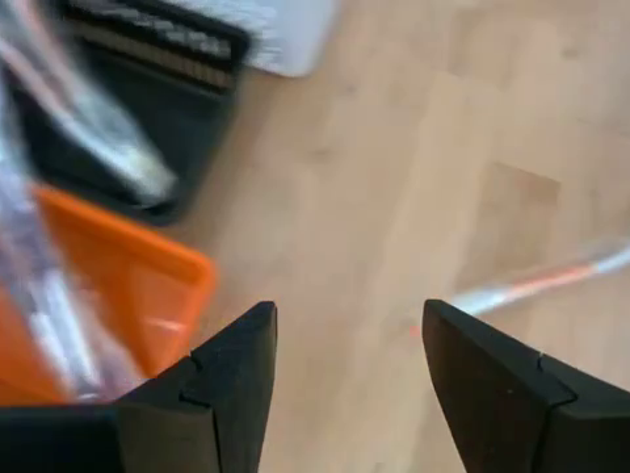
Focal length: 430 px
The range from the camera to the black bin at pixel (159,91) is 26.4 cm.
Judging by eye, point (349,440) is 22.6 cm from the camera.
Measured from the camera, point (419,450) is 22.7 cm away.
The distance of the black bin at pixel (159,91) from point (436,150) is about 17.7 cm.
Point (436,150) lies at roughly 26.6 cm from the camera.
Measured from the camera, point (166,76) is 26.4 cm away.
